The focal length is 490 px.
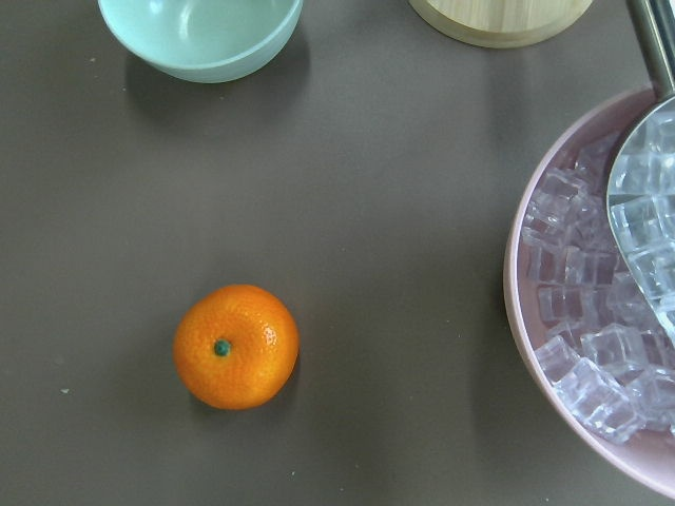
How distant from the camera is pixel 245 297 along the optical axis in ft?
0.911

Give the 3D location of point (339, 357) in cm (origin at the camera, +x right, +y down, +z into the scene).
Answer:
(0.0, 6.9, 31.6)

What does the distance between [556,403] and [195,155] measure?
272 millimetres

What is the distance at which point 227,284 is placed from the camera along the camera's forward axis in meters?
0.328

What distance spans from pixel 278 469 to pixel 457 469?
111 millimetres

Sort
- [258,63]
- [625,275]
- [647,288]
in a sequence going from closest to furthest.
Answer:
1. [647,288]
2. [625,275]
3. [258,63]

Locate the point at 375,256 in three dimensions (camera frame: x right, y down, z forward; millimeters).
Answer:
(25, 4, 326)

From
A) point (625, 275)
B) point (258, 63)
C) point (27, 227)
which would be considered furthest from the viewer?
point (27, 227)

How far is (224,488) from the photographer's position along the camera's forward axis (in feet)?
1.005

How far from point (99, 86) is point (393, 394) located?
0.303 metres

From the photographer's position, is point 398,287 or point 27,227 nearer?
point 398,287

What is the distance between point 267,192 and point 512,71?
191mm

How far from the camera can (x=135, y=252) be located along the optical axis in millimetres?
336

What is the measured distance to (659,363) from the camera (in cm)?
24.5

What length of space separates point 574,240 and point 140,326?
0.905ft

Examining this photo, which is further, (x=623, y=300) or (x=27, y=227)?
(x=27, y=227)

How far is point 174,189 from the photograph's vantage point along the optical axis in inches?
13.46

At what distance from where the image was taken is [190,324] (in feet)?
0.893

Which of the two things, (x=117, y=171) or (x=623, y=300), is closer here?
(x=623, y=300)

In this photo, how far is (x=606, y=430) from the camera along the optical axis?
0.786 ft

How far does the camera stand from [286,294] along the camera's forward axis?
325mm

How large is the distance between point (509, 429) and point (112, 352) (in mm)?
262

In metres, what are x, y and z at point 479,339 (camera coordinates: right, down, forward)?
(0.090, 0.057, 0.313)
